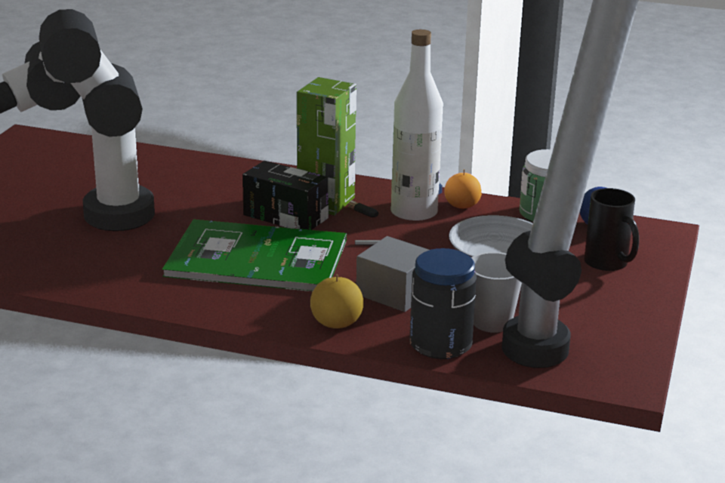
the book at (x=255, y=255) / the spot at (x=541, y=333) distance:
0.5 metres.
straight-line distance the mug at (x=611, y=229) to the bottle at (x=417, y=137):
0.3 metres.
camera range to the mug at (x=611, y=229):
2.0 metres.
proximity winner the spot at (x=428, y=328) vs the bottle at (x=417, y=137):
The spot at (x=428, y=328).
farther one between the book at (x=255, y=255) and the spot at (x=26, y=422):
The spot at (x=26, y=422).
the plug at (x=363, y=209) z distance from camera:
2.1 metres.
the spot at (x=380, y=413) z distance from camera:
3.2 metres.
